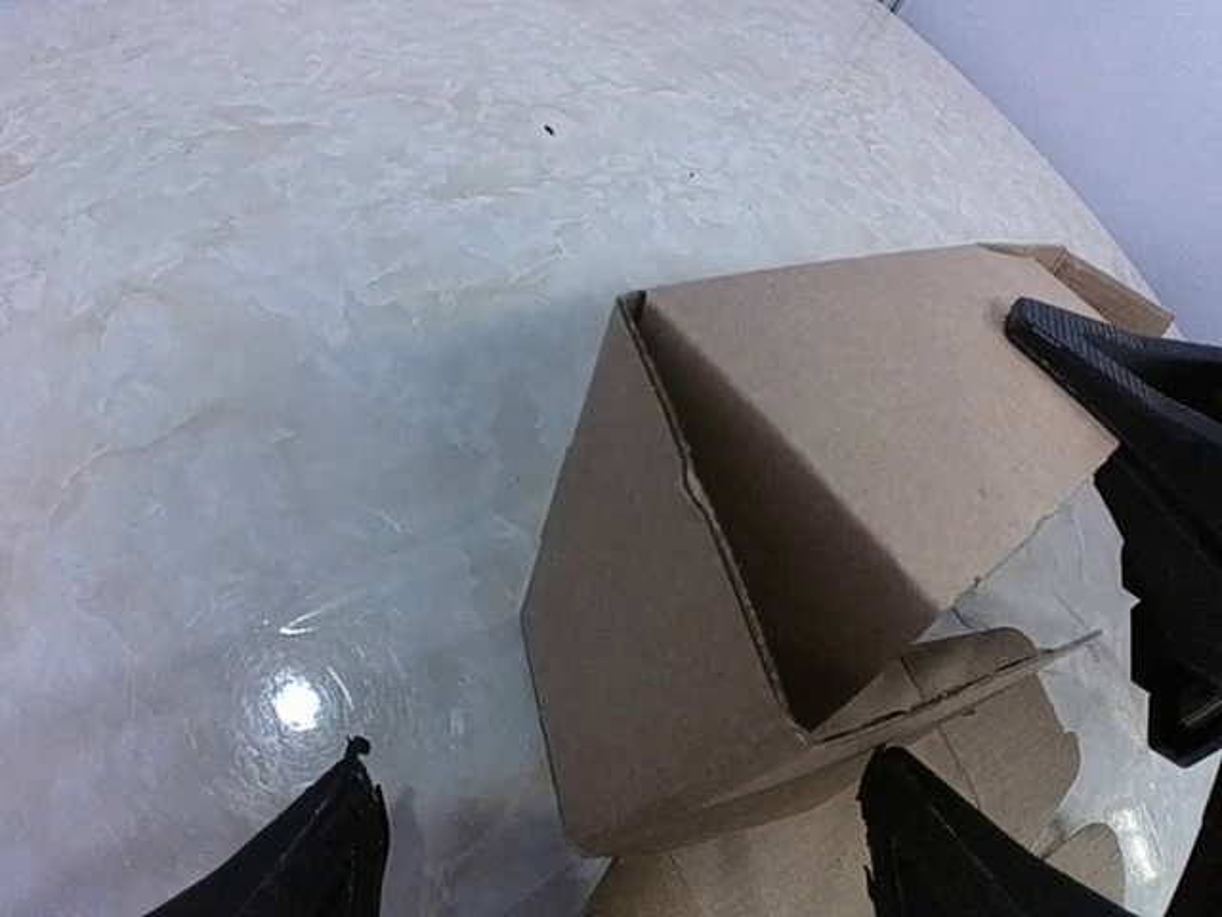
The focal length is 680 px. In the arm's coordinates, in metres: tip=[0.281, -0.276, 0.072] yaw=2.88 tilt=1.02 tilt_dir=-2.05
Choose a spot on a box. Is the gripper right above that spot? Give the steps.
Box: pixel (816, 447)
Going straight down, the gripper lands at: (534, 801)
Error right in the picture ≈ 0.011 m
Error up in the picture ≈ 0.037 m
Picture right, in the arm's axes = (cos(yaw), sin(yaw)) = (cos(2.88), sin(2.88)) = (-0.966, 0.259)
Picture up, in the arm's axes = (-sin(yaw), cos(yaw)) = (-0.259, -0.966)
Move = error right · picture right + error up · picture up = 0.011 · (-0.966, 0.259) + 0.037 · (-0.259, -0.966) = (-0.020, -0.033) m
New position = tip + move = (0.281, -0.276) + (-0.020, -0.033) = (0.261, -0.309) m
Length of the move = √((-0.020)² + (-0.033)²) = 0.039 m
Lined up (within 0.02 m)? 0.039 ≥ 0.02, so no
